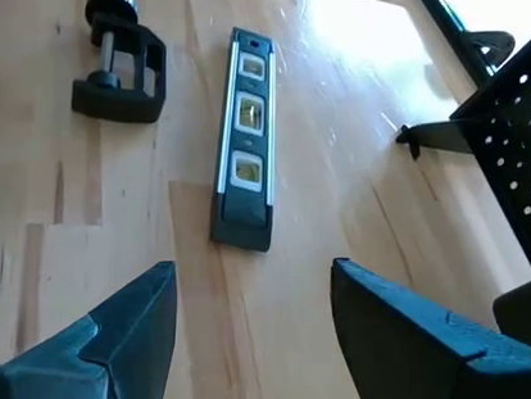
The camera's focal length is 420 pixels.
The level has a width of 43 mm.
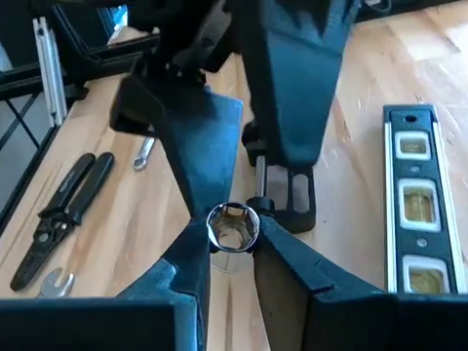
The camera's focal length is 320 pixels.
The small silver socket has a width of 16 mm.
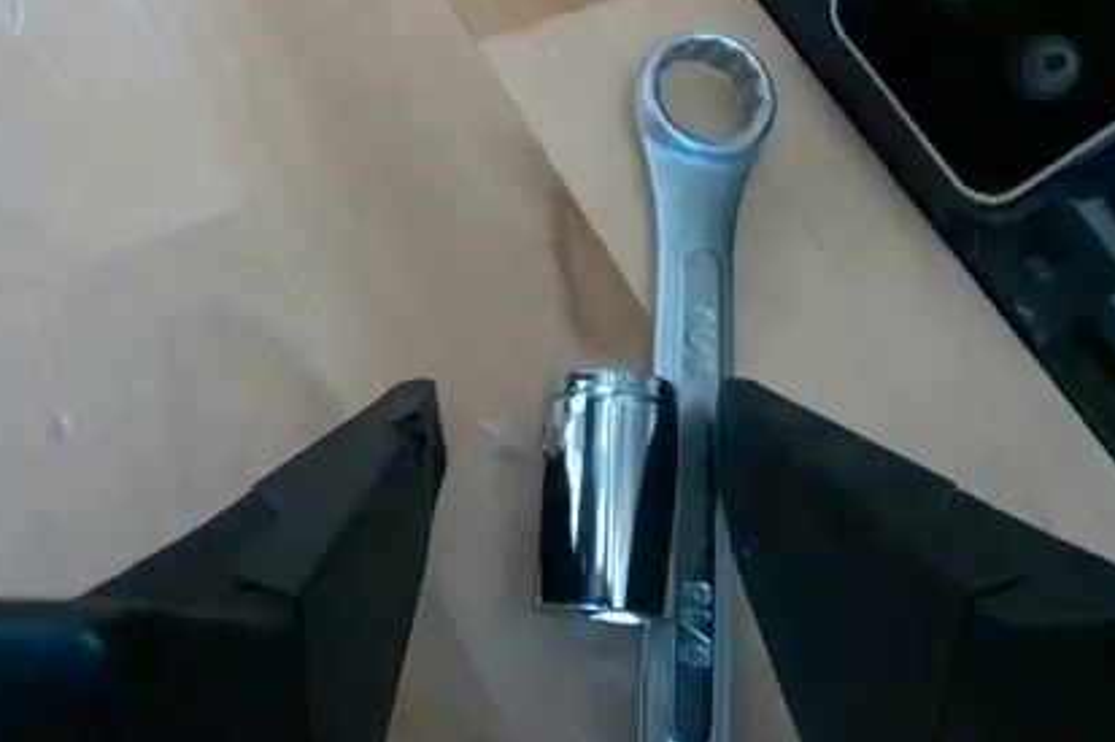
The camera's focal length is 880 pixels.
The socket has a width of 15 mm.
